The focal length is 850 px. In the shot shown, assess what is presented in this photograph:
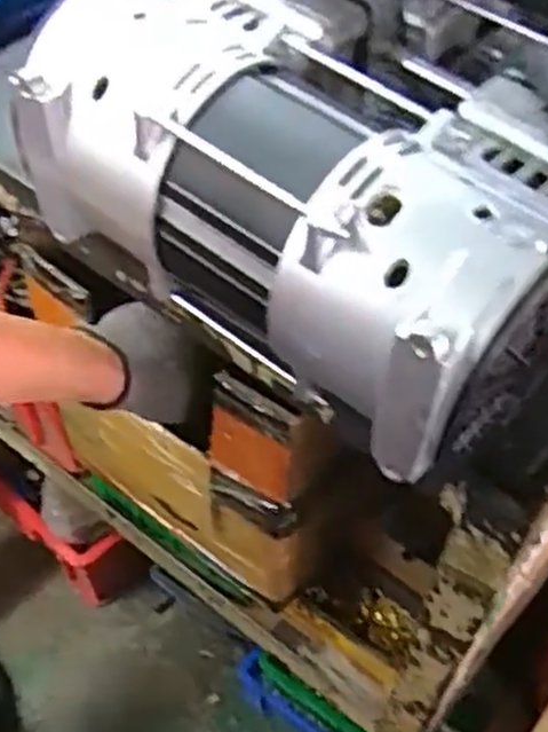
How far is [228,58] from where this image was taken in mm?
448

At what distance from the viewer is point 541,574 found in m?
0.81

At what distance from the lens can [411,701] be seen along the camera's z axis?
24.90 inches

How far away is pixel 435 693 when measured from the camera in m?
0.60

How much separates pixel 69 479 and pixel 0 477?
292mm

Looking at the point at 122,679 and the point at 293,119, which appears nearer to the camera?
the point at 293,119

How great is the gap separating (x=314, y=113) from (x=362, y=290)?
0.321 feet

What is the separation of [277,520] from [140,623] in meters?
0.62

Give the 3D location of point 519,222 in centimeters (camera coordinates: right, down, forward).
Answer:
(10.6, -5.9, 37.9)

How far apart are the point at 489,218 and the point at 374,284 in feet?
0.18

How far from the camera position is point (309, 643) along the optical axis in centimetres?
79.8

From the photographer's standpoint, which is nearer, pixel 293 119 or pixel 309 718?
pixel 293 119

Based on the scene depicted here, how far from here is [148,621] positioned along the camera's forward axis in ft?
3.82

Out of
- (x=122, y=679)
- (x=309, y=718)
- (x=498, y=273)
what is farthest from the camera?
(x=122, y=679)

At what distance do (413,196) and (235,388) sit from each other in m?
0.22

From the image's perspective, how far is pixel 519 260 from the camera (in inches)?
14.26

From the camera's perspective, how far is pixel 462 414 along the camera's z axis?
0.38 m

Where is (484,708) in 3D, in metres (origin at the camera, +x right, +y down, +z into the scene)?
(0.276, 0.447, 1.052)

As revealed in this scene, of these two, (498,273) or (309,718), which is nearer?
(498,273)

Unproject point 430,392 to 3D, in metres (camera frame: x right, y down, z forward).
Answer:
(0.066, 0.013, 0.359)

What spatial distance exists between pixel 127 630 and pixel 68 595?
106mm

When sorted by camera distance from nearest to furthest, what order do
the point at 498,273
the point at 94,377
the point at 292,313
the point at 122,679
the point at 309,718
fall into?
the point at 498,273 < the point at 292,313 < the point at 94,377 < the point at 309,718 < the point at 122,679

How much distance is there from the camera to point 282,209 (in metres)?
0.40
